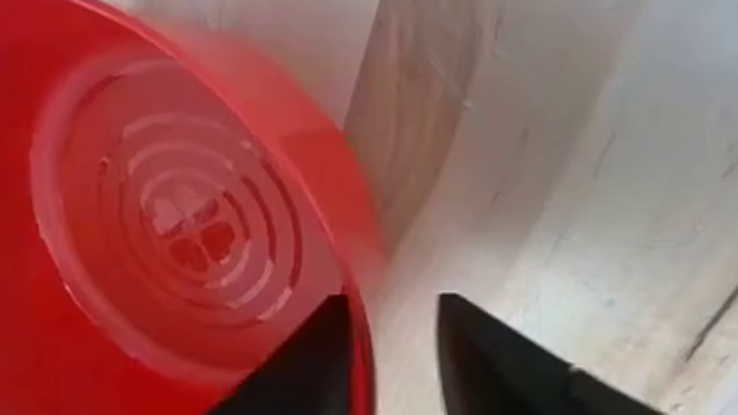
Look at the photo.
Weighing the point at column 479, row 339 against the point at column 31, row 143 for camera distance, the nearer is the point at column 479, row 339.
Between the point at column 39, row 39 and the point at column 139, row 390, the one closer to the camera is the point at column 39, row 39.
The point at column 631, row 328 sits 0.119 m from the camera.
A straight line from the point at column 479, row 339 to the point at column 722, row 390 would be 0.065 m long.
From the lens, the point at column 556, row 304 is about 0.123 m away.
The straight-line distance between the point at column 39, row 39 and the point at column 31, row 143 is 0.032 m.
